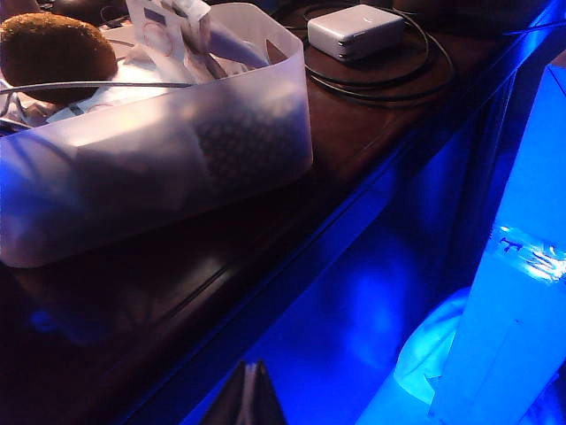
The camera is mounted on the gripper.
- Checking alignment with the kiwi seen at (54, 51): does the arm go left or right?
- That's left.
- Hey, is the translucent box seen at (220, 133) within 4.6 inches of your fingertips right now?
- no
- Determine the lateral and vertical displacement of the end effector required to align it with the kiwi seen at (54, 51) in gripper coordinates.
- Move 145 millimeters left and 34 millimeters up.
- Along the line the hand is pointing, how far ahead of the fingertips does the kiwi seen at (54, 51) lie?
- Approx. 208 millimeters.
